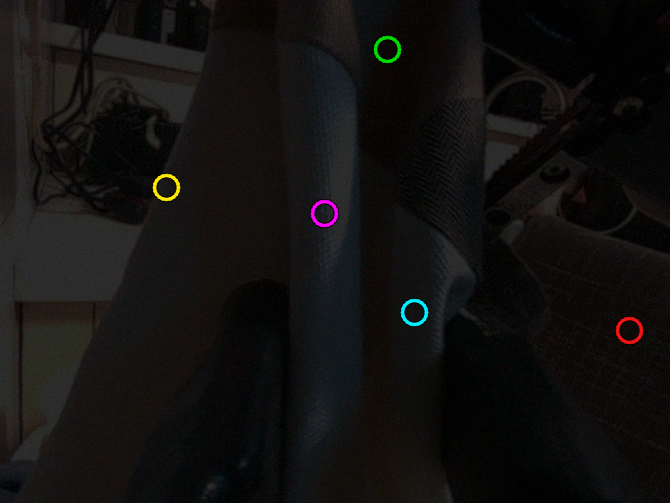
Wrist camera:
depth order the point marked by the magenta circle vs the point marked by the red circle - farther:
The point marked by the red circle.
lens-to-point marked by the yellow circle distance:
9.8 centimetres.
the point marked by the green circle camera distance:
8.3 centimetres.
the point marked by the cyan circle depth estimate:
7.8 centimetres.
